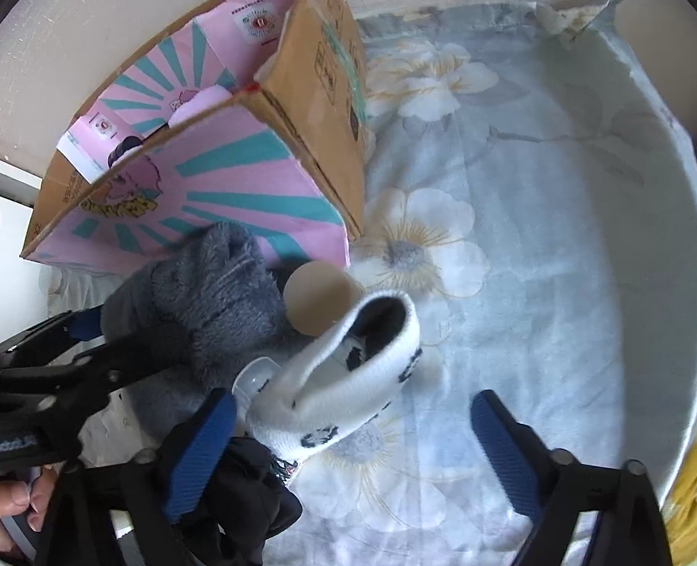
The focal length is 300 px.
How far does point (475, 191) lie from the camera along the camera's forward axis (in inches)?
5.70

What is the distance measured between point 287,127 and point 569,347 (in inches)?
5.69

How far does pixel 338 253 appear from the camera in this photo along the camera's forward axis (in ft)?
0.469

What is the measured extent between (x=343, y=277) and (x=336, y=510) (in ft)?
0.396

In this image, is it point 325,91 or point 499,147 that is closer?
point 325,91

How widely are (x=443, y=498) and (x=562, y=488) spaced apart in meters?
0.084

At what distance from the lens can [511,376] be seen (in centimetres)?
11.7

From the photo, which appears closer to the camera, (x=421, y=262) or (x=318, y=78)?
(x=318, y=78)

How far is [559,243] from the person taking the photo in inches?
4.86

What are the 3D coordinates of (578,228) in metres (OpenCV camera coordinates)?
(0.119, -0.031, 0.121)

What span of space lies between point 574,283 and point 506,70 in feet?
0.532

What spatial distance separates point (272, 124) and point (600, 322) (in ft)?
0.521

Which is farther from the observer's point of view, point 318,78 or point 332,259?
point 332,259

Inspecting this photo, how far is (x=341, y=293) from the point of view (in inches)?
5.44

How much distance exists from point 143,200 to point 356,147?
0.107 metres

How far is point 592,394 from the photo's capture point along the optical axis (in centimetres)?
10.0

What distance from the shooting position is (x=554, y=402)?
0.106m

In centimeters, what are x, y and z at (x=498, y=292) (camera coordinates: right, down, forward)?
(7.0, 0.3, 12.9)

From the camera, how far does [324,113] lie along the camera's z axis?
10.1 centimetres

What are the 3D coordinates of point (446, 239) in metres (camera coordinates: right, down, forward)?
(0.048, -0.022, 0.143)

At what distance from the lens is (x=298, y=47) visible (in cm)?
7.8
